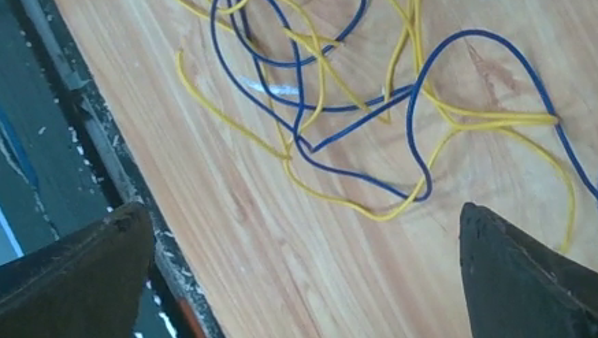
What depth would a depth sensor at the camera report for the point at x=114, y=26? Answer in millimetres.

approx. 307 mm

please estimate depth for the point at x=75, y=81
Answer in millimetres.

approx. 352 mm

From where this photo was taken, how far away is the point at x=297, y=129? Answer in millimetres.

approx. 257 mm

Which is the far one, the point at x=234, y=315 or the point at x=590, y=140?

the point at x=234, y=315

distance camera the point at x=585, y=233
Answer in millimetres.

approx. 199 mm

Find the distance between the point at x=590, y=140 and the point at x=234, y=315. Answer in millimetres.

approx. 207 mm

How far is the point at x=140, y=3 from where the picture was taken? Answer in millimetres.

approx. 291 mm

